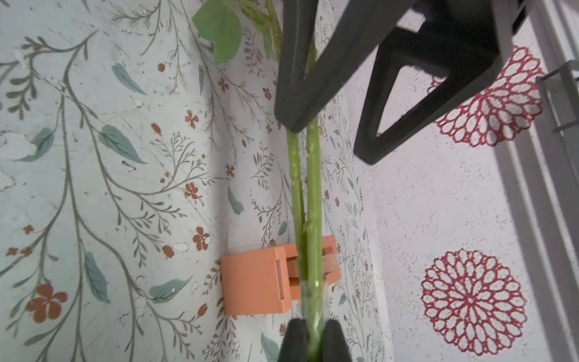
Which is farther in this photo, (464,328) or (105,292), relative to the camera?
(464,328)

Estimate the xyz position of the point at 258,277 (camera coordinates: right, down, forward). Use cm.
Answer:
(-2.2, 6.8, 22.3)

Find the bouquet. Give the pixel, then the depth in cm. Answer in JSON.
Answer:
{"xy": [314, 189], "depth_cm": 13.6}

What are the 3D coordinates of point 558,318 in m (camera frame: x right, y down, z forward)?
(0.445, 0.211, 0.437)

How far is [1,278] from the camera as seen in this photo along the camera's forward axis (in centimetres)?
14.0

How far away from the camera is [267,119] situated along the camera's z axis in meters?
0.35

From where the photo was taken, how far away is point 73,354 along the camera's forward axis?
0.15 meters

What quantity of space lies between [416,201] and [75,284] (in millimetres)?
569

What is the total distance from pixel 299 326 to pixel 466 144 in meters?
0.59

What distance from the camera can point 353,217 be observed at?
54.4cm

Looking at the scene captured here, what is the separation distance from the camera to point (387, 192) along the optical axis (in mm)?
619

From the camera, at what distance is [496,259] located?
49.6 cm

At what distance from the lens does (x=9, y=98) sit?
0.15 metres

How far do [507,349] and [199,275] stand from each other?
0.55 meters

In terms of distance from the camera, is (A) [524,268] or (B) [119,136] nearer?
(B) [119,136]

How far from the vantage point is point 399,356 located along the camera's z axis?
56.3 centimetres

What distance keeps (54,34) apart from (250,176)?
6.87 inches

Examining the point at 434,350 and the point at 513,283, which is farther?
the point at 434,350
